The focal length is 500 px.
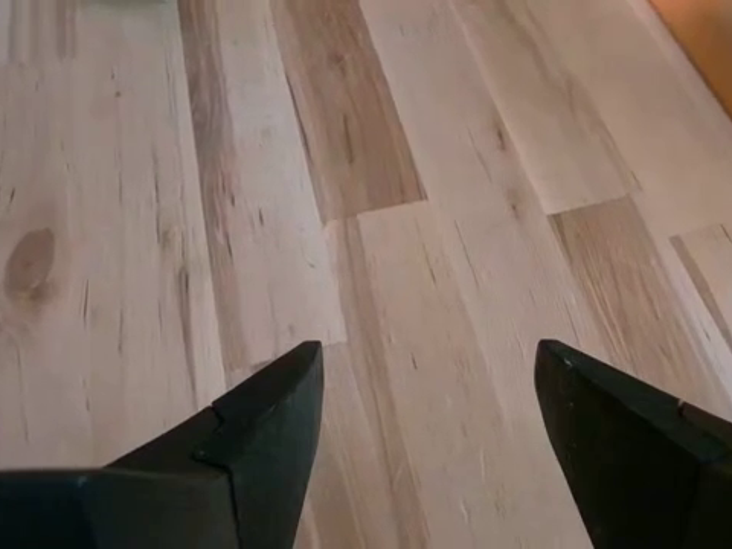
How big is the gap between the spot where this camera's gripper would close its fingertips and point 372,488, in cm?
7.0

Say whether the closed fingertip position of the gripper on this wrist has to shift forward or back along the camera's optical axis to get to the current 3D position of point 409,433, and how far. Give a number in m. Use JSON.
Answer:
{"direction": "forward", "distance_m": 0.055}

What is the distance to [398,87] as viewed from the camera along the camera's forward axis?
22.6 cm

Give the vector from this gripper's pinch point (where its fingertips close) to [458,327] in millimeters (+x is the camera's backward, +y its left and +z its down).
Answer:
(-70, -18, 1)

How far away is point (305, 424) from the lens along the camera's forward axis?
0.298 ft

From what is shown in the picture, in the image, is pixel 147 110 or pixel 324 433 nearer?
pixel 324 433

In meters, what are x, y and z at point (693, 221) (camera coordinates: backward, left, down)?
(-0.194, -0.133, -0.021)

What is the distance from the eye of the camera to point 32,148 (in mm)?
214

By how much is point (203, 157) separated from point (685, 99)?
21.8cm

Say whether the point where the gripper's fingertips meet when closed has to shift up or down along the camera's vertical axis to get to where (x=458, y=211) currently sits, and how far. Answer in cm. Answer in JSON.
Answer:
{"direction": "up", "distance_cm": 4.4}

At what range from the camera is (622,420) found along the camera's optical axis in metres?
0.07

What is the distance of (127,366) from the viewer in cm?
17.5

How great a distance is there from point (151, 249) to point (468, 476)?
0.14 meters

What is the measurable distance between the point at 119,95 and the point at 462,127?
15.4cm

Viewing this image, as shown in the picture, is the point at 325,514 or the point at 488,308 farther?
the point at 488,308

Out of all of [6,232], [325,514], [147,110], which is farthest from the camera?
[147,110]

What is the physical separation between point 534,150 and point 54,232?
19.8 centimetres

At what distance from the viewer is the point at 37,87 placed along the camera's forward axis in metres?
0.23

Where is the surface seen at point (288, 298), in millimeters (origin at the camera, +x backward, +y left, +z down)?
(-184, 28, 9)

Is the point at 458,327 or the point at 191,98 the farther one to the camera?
the point at 191,98

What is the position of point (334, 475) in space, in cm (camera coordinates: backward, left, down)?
(-15.9, 1.0, 6.4)

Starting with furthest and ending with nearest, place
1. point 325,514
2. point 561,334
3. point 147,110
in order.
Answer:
point 147,110, point 561,334, point 325,514

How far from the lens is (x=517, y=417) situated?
0.17 m

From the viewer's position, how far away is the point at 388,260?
0.623 feet

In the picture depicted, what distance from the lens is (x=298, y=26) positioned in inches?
9.55

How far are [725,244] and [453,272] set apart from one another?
0.11 metres

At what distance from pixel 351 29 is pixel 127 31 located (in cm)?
10.8
